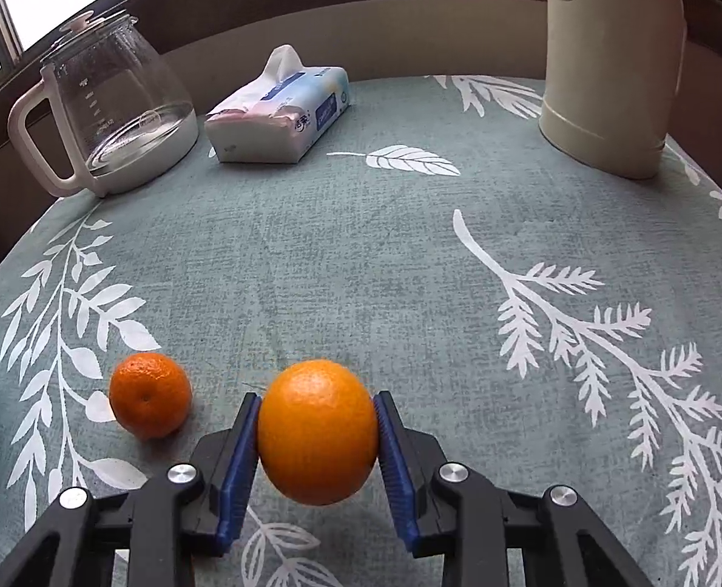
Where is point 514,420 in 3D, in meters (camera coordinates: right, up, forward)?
(0.065, -0.052, 0.141)

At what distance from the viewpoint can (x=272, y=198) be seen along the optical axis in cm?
25.9

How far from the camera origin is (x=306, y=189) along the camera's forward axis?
0.26 metres

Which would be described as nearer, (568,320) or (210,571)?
(210,571)

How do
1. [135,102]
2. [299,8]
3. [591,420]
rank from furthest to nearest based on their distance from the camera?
[299,8] → [135,102] → [591,420]

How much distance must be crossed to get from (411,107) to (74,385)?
374 millimetres

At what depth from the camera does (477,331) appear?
17.2 centimetres

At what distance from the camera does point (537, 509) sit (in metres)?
0.07

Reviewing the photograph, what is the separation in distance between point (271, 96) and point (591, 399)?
319mm

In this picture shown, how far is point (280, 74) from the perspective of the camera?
1.029ft

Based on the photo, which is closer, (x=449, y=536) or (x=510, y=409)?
(x=449, y=536)

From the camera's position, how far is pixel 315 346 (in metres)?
0.18

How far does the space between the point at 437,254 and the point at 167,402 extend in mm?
157

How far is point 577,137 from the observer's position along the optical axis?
0.25 m

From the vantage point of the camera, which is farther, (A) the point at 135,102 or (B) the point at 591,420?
(A) the point at 135,102

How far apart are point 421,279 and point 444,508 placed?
0.449 ft

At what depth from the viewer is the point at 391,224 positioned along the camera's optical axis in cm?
22.4

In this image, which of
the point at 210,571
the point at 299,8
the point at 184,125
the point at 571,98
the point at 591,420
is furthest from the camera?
the point at 299,8

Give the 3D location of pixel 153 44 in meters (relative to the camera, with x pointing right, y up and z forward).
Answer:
(-0.303, 0.391, 0.413)

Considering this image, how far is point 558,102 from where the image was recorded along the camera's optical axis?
0.848 ft

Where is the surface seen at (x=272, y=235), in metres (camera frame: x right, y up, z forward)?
(-0.056, 0.038, 0.232)

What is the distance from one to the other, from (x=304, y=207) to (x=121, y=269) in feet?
0.48

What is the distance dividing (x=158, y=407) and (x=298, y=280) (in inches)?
4.05
